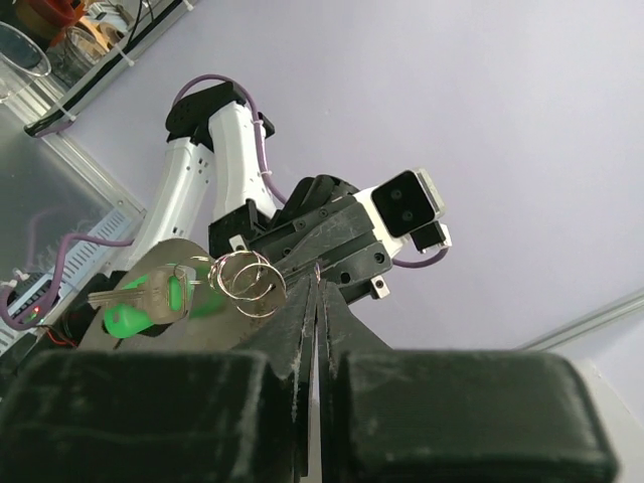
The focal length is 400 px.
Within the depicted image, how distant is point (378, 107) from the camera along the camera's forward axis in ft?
2.237

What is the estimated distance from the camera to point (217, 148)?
18.85 inches

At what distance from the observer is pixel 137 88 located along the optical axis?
2.156ft

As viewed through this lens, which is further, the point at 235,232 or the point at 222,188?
the point at 222,188

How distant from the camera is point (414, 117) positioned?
27.22 inches

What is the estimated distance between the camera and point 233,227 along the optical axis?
15.34 inches

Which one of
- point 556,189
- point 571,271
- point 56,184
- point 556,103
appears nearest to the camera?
point 56,184

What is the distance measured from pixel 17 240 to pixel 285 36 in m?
0.486

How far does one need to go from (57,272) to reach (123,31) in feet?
2.366

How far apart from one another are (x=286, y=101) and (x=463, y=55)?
303 millimetres

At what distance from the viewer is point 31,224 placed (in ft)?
1.791

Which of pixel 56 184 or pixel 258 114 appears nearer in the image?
pixel 258 114

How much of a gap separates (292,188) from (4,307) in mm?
467

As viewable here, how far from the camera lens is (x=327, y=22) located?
617mm

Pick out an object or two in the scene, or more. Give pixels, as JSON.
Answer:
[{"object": "keyring", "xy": [247, 277]}, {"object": "green key", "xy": [141, 302]}]

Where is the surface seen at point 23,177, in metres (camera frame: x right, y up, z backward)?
(-0.444, 0.094, -0.577)

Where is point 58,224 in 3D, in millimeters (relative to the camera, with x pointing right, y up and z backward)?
(-396, 24, -583)

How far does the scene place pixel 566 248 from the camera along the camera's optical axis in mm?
830
